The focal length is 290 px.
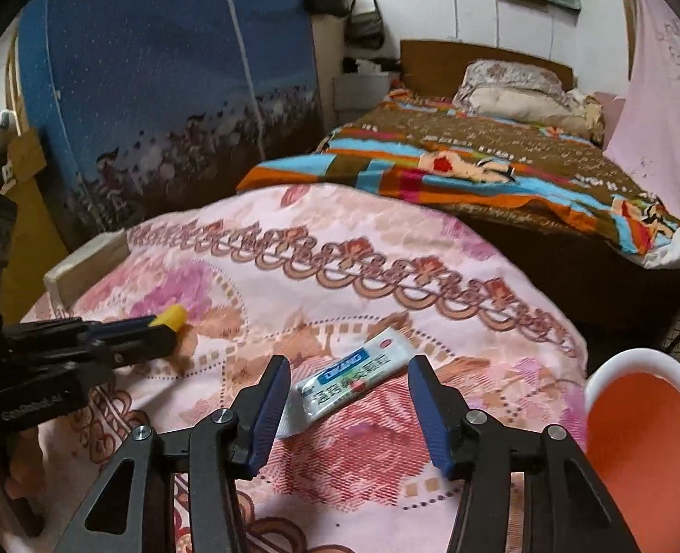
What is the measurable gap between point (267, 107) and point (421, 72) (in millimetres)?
1431

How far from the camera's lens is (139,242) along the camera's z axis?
0.314 meters

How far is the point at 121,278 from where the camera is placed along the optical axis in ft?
0.754

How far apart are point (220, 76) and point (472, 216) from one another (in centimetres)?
101.8

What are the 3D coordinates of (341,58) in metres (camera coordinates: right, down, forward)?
(0.003, -1.725, 1.775)

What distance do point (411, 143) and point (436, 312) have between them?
0.756 metres

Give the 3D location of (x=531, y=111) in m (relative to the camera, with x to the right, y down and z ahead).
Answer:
(1.145, -1.010, 1.219)

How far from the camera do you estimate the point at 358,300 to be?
15.9 cm

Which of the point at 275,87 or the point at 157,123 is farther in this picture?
the point at 275,87

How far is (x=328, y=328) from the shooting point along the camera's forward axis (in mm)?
151

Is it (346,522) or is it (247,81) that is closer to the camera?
(346,522)

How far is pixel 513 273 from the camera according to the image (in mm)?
173

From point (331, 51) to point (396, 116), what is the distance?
1.031 meters

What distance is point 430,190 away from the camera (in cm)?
50.7

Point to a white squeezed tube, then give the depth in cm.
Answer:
(348, 377), 12.5 cm

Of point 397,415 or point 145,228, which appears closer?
point 397,415

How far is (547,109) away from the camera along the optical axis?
117.6cm

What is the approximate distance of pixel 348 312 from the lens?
0.511 ft
